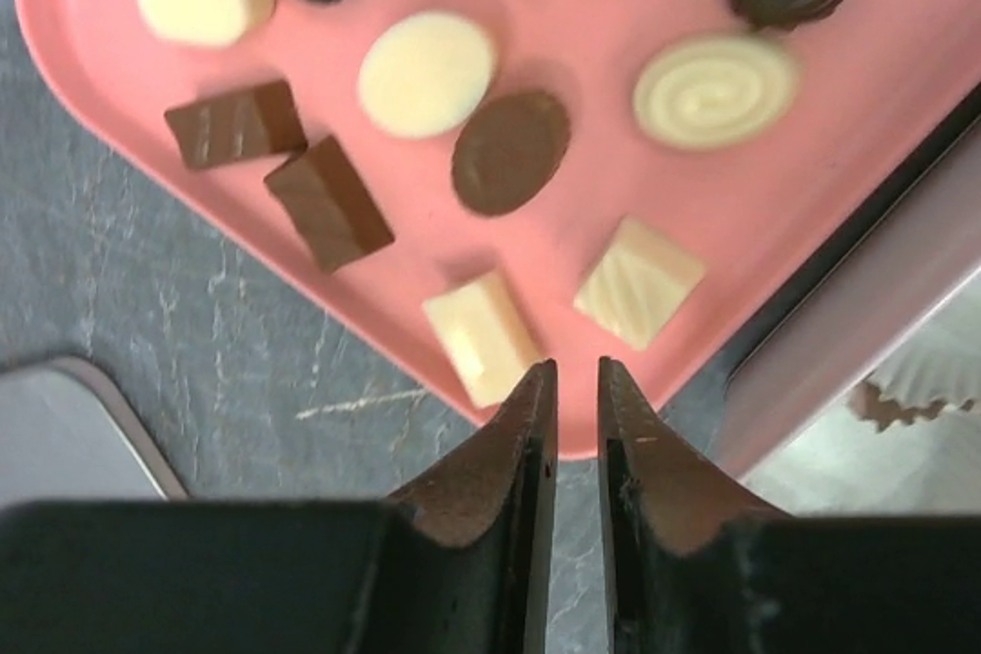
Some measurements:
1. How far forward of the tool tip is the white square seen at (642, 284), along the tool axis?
3.4 centimeters or so.
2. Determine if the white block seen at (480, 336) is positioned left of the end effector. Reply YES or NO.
YES
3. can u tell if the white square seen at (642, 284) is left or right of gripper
Right for the white square seen at (642, 284).
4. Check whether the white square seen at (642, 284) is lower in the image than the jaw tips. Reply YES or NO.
NO.
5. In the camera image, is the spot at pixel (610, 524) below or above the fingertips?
In the camera image, the spot at pixel (610, 524) is below the fingertips.
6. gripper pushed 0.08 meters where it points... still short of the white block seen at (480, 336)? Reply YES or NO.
NO
